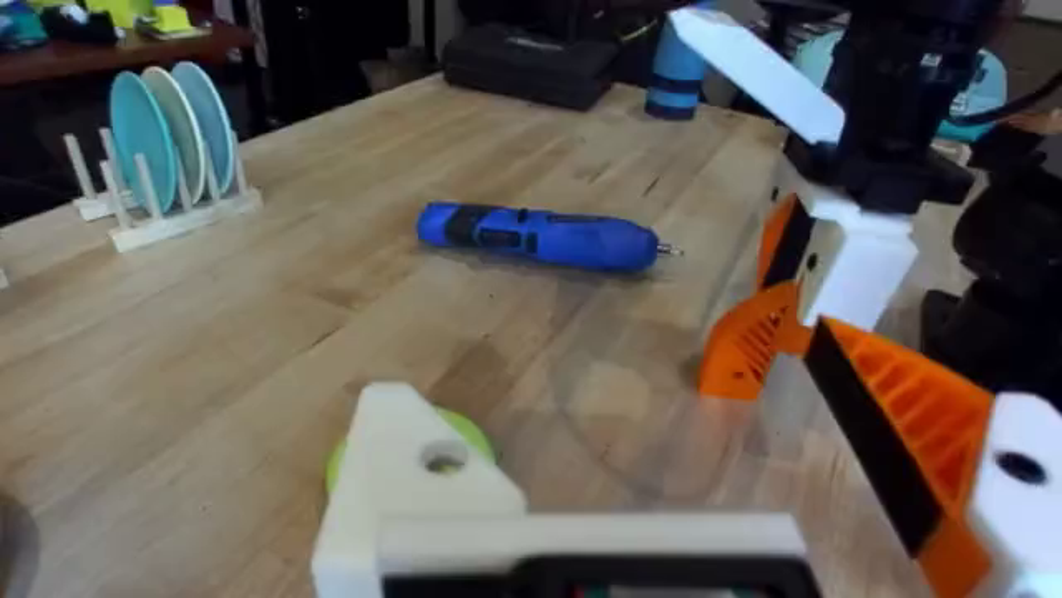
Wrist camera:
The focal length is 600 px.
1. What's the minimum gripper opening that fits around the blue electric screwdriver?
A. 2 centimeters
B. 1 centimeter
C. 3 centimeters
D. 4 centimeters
D
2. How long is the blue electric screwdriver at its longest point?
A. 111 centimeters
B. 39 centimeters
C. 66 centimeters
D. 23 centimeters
D
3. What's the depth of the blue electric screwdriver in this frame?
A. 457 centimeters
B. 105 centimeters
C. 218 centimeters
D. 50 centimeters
D
